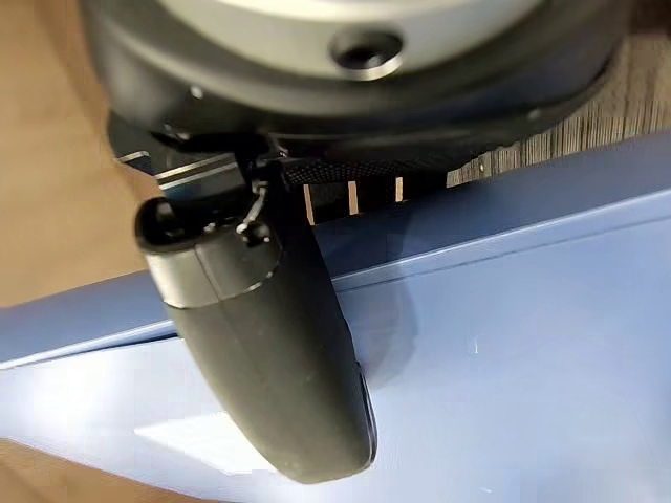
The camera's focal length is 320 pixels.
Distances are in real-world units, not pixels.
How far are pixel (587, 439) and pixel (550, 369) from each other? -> 5.3 cm
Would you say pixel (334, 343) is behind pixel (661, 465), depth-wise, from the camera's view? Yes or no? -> no
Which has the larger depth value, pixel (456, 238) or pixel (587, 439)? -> pixel (587, 439)
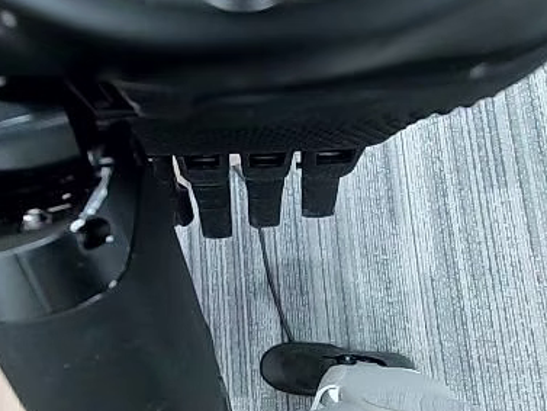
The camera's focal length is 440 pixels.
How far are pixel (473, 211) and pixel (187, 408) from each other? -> 58.0 cm
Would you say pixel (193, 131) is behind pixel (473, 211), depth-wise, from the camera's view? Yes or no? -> no
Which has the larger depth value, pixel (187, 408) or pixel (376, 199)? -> pixel (376, 199)
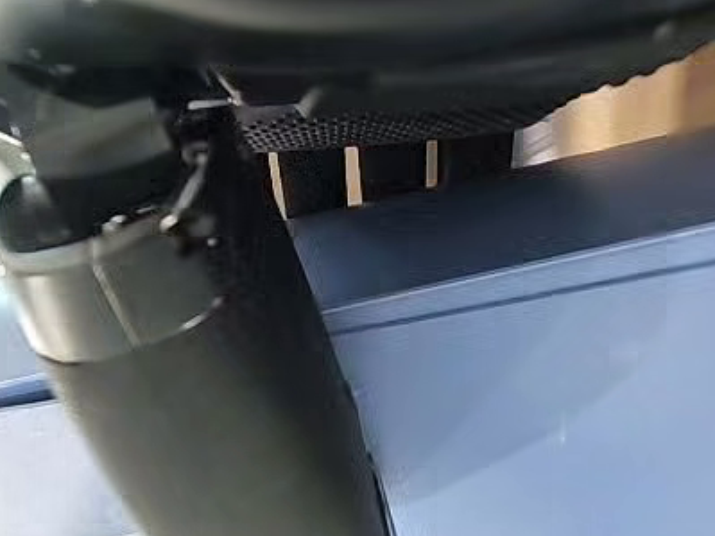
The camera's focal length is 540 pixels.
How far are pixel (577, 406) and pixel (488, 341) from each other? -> 2.3 cm
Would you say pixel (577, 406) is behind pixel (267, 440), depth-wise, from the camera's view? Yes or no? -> yes
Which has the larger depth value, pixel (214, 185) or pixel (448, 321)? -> pixel (448, 321)
